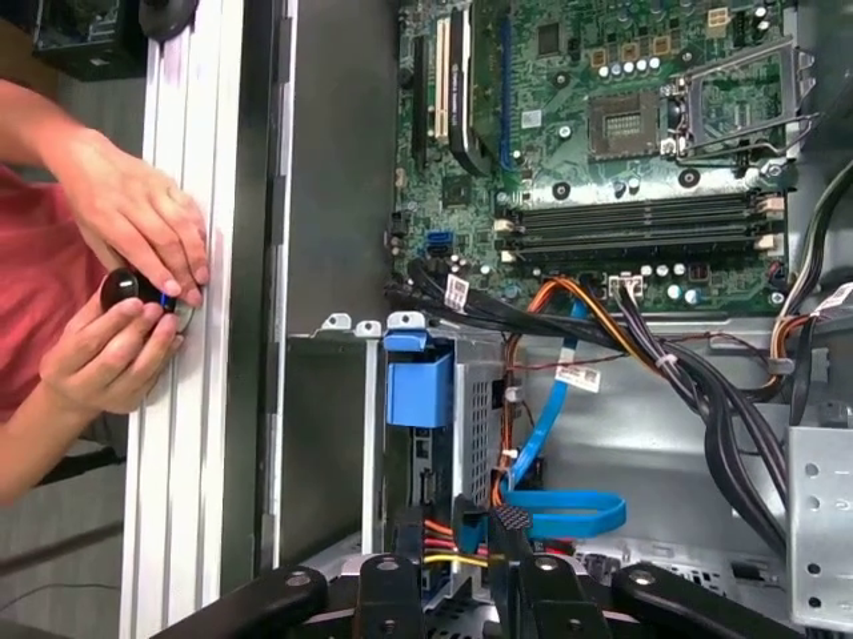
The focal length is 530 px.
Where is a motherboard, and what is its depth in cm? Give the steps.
Position in the image: (603, 143)
Edge pixels: (397, 157), (791, 157)
Size in the image = 791 − 397 = 394 px
Real size ≈ 24.6 cm
Distance = focal length × real size / size in the image = 530 × 24.6 / 394 = 33.1 cm
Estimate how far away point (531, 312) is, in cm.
28.4
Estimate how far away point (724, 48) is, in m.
0.308
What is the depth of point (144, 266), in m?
0.446
